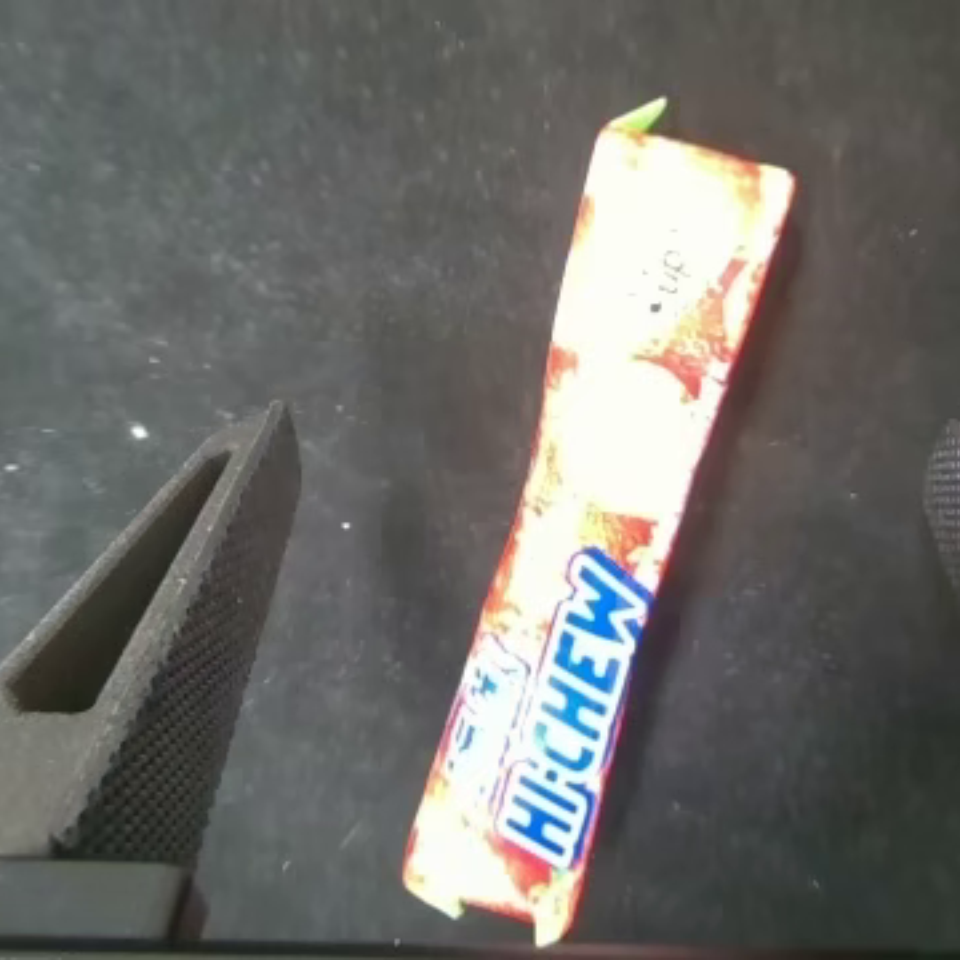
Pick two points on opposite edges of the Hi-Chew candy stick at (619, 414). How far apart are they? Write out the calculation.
Physical size ≈ 12.4 cm
Edge pixels: (471, 903), (700, 147)
Apparent size = sqrt((700 - 471)^2 + (903 - 147)^2) = 790 px
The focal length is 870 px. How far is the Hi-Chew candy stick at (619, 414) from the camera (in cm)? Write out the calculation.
Distance from the camera = focal length * physical size / apparent size = 870 * 12.4 / 790 = 13.7 cm
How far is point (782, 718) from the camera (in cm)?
15.3
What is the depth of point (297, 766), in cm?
15.9
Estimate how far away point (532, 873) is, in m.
0.140
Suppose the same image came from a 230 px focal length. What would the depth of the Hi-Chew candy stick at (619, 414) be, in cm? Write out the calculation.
Distance from the camera = focal length * physical size / apparent size = 230 * 12.4 / 790 = 3.6 cm
